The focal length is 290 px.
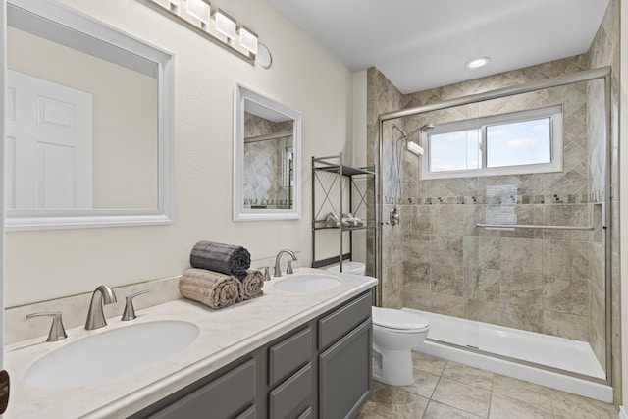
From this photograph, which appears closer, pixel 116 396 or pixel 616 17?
pixel 116 396

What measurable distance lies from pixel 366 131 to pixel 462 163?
3.09ft

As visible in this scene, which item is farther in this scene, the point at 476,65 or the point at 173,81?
the point at 476,65

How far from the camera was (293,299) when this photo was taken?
1.35 metres

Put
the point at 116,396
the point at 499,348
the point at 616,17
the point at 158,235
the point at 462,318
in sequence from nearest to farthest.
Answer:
the point at 116,396 < the point at 158,235 < the point at 616,17 < the point at 499,348 < the point at 462,318

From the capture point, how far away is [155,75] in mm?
1289

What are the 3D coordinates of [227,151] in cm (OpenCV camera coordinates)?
(-47, -31, 158)

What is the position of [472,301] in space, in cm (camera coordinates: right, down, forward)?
(145, 85, 270)

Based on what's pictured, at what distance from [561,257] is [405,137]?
5.49 ft

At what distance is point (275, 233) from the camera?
75.1 inches

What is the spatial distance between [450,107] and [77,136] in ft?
8.49

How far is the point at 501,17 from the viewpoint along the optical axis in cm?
203

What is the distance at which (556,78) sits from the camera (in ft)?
6.79

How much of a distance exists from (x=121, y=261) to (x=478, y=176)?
282cm

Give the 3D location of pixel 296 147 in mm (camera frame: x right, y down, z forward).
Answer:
(-121, -436, 2074)

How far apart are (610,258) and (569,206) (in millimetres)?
716

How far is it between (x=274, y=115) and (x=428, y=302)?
2419mm

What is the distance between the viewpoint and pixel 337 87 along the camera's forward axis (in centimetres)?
258

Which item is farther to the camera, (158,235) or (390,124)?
(390,124)

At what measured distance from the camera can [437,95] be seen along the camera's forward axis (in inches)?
125

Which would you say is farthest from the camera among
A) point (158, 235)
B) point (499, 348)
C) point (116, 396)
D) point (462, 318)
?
point (462, 318)

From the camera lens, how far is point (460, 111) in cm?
265

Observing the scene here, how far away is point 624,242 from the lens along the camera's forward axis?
1.67 metres
